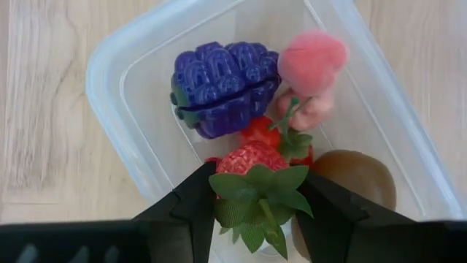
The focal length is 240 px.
Input: How far left or right of the fingertips is the pink fruit at (314, 57), in inches? Answer in JSON. Use signs: + is left.
Output: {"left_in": -1.0}
Input: Along the direction of approach, how far does the pink fruit at (314, 57) lie ahead of the tips, in inches? Answer in JSON.
Output: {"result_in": 0.7}
Input: Please give the horizontal and the vertical move that line up the jaws with the red strawberry at (255, 153). I need it in inches. Answer in JSON. Use signs: + is left and up.
Output: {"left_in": 0.1, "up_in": 0.6}
Input: In this image, is the small red fruit at (257, 132) less than 2.2 inches from the tips of the fingers? Answer in JSON.
Output: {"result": true}
Input: State the up/down offset of the pink fruit at (314, 57) from the gripper's pointing line in the tool frame. I need it in inches. Answer in JSON. Positive means up.
Output: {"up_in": 2.0}
